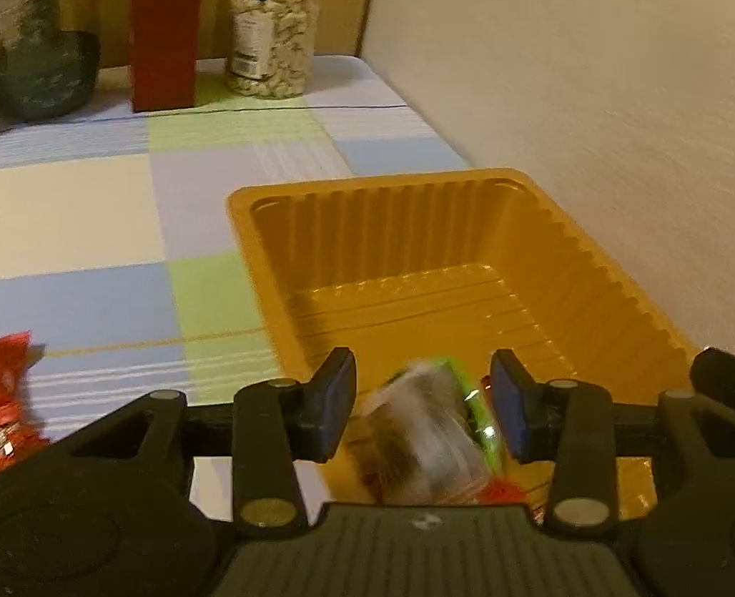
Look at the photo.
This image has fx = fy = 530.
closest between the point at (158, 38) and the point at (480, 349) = the point at (480, 349)
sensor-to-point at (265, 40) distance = 492 millimetres
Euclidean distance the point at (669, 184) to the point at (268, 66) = 404 millimetres
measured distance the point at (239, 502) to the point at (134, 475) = 16 millimetres
